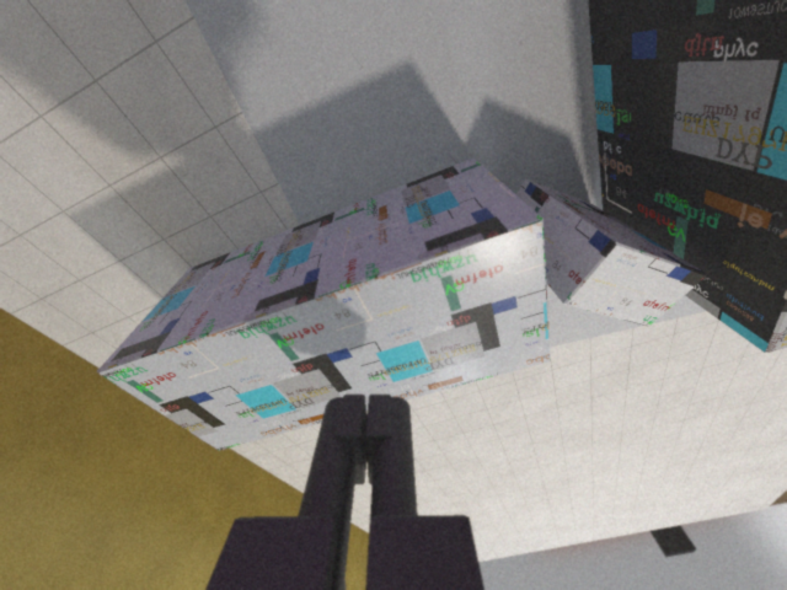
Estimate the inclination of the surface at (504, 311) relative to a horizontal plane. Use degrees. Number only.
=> 0
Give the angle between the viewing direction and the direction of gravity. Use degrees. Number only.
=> 37
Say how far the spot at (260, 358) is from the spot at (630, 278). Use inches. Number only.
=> 6.4
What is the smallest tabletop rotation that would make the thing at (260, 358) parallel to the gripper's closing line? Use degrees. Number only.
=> 20
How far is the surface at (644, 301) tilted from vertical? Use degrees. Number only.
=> 90
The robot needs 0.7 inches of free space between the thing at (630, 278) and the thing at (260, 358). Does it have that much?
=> no
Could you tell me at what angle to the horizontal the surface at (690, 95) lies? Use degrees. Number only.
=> 90
